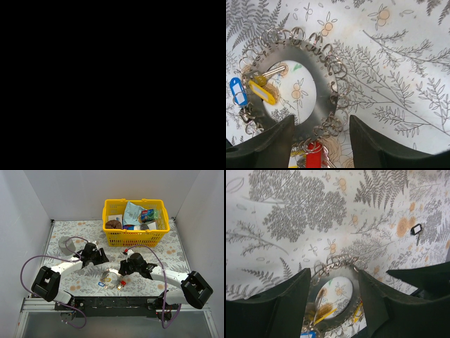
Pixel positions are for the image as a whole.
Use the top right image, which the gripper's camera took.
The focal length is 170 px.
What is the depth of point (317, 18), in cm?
19.9
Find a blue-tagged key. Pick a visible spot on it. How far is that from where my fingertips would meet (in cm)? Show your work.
Where the fingertips would meet: at (321, 119), depth ≈ 14.9 cm
Blue-tagged key: at (237, 91), depth ≈ 25.5 cm
Forward = object depth - fingertip depth = 25.5 - 14.9 = 10.6 cm
Right of the fingertips ≈ -12.8 cm
Down from the fingertips ≈ -2.8 cm
Straight-line distance = sqrt(forward^2 + right^2 + down^2) = sqrt(10.6^2 + (-12.8)^2 + (-2.8)^2) = 16.9 cm
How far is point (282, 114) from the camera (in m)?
0.230
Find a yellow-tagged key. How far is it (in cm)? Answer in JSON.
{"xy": [263, 92], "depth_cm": 22.3}
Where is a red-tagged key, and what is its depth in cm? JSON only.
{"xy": [312, 166], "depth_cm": 19.4}
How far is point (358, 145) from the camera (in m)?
0.111
